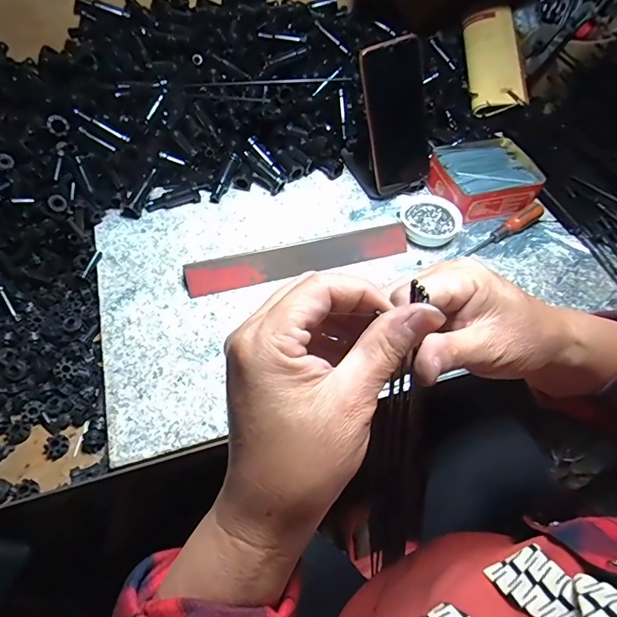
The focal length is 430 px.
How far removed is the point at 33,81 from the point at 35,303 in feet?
1.036

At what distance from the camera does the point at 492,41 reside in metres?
0.681

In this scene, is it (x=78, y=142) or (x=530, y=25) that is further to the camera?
(x=530, y=25)

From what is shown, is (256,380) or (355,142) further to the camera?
(355,142)

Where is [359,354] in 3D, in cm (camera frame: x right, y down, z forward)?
(2.2, 1.9, 18.1)

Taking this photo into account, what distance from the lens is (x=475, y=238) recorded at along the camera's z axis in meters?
0.546

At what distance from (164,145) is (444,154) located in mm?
368

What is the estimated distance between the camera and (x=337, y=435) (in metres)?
0.167

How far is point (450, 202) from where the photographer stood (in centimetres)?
53.8

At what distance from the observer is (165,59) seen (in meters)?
0.602

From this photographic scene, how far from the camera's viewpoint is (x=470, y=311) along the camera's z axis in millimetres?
235

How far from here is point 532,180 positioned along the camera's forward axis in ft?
1.824

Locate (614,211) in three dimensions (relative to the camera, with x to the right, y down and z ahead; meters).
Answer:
(0.391, -0.124, 0.550)

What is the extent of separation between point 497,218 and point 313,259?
257mm

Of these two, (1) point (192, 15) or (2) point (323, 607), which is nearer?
(2) point (323, 607)

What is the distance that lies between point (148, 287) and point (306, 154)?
28.4cm

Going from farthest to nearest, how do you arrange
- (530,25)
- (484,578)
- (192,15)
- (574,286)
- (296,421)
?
(530,25)
(192,15)
(574,286)
(484,578)
(296,421)

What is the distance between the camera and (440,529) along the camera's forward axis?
0.626 meters

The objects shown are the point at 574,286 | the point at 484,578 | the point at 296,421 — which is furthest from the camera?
the point at 574,286

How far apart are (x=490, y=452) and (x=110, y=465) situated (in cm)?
48.0

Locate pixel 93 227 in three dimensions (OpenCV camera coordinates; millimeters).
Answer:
(-263, -99, 527)

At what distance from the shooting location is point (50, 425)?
408mm

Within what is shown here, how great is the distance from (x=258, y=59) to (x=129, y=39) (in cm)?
17.9
